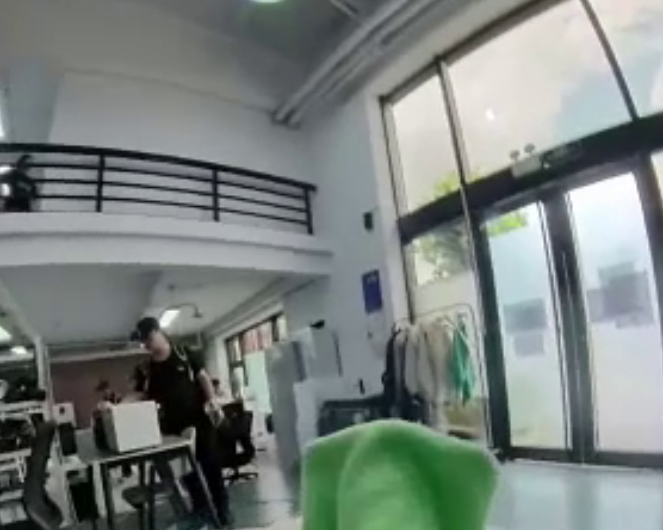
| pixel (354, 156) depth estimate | 16 ft |
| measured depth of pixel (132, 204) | 13 ft |
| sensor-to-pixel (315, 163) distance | 18 ft |
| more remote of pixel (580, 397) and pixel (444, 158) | pixel (444, 158) |
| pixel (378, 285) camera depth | 13 ft |
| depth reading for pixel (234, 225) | 14 ft |
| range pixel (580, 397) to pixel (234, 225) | 13 ft |
